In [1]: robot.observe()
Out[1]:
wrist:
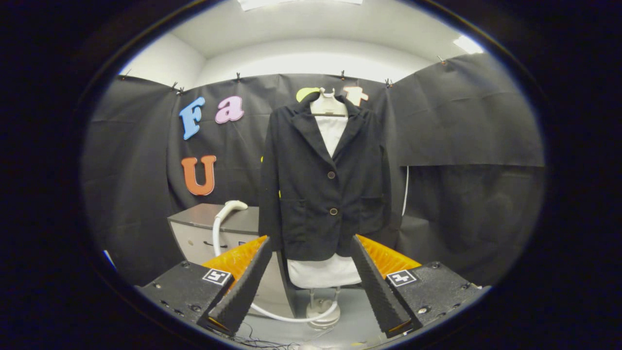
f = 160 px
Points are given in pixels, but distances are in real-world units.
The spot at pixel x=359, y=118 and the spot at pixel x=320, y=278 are 26.5in apart.
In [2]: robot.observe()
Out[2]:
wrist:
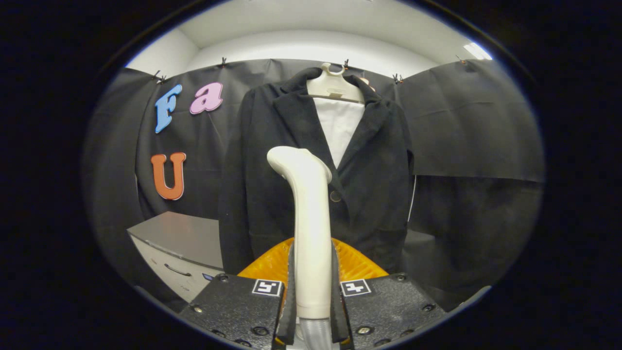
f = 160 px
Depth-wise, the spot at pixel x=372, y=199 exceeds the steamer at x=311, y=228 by 6.9in.
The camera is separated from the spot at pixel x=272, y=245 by 9.6in.
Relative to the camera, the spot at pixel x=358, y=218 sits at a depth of 11.0in.
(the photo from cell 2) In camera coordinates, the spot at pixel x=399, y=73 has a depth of 31.6in.
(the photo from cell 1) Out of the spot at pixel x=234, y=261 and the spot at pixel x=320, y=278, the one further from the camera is the spot at pixel x=320, y=278.
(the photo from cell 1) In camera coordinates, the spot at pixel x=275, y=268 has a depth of 18.8in.
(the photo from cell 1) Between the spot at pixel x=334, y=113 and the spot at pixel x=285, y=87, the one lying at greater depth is the spot at pixel x=285, y=87.
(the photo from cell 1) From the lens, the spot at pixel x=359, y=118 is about 19.5in away.
